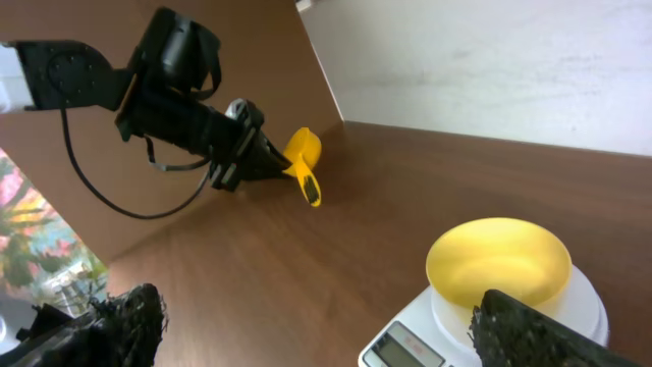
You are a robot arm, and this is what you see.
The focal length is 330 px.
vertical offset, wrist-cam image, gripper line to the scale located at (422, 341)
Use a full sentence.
In the tool frame, the up-or-down offset from the tool line to the scale is 0.207 meters down.
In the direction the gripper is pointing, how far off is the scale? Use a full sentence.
In the pointing direction, the distance still to close between the jaws and the scale is 0.162 meters.
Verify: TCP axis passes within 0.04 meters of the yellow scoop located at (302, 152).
no
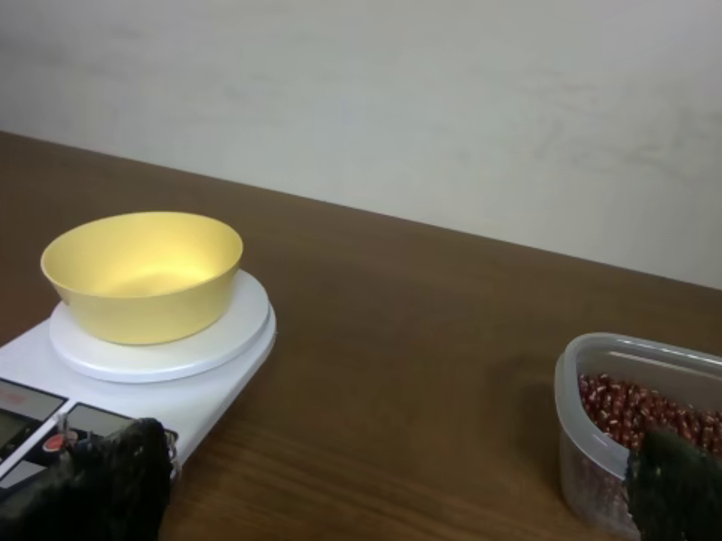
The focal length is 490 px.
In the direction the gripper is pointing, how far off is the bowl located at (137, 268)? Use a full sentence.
In the pointing direction, the distance still to close between the jaws and the bowl located at (137, 268) is 0.261 meters.
